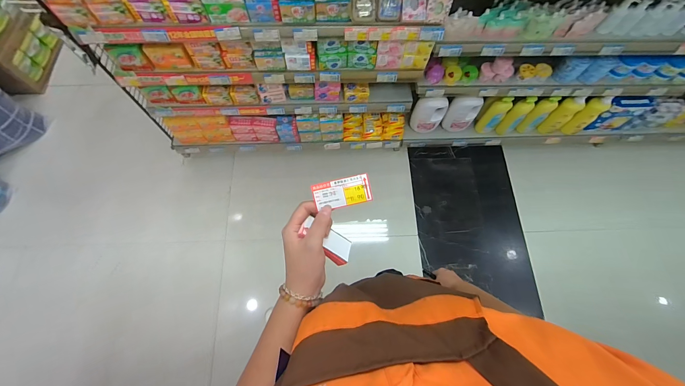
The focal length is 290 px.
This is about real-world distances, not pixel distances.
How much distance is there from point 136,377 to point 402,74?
1772 millimetres

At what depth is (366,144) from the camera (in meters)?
1.514

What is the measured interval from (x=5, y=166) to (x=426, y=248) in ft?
7.125

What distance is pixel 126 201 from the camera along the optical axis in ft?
6.433

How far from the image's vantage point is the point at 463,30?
98.3 centimetres

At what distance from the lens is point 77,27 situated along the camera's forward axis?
0.888m

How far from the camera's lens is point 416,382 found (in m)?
0.245

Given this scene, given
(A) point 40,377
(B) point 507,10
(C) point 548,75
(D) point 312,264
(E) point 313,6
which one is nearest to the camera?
(D) point 312,264

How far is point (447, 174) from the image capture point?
1.607 metres

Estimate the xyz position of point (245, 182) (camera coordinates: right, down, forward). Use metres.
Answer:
(-0.540, -0.061, 1.632)

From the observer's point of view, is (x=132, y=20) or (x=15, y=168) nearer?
(x=132, y=20)

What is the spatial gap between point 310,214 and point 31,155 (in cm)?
197.3

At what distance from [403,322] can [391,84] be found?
3.802ft

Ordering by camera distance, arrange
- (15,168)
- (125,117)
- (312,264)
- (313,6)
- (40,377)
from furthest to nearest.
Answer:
(125,117) → (15,168) → (40,377) → (313,6) → (312,264)

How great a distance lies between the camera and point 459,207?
5.170 ft

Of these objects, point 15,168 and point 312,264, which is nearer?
point 312,264

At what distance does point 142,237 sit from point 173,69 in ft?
4.728

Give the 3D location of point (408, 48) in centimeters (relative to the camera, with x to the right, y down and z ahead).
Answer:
(23.3, -50.8, 103.2)

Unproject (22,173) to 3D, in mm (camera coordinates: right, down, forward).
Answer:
(-1659, -100, 1517)

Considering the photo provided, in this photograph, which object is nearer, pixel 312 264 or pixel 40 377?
pixel 312 264

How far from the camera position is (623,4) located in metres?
0.954

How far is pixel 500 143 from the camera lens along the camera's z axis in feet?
5.211

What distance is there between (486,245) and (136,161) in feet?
7.366
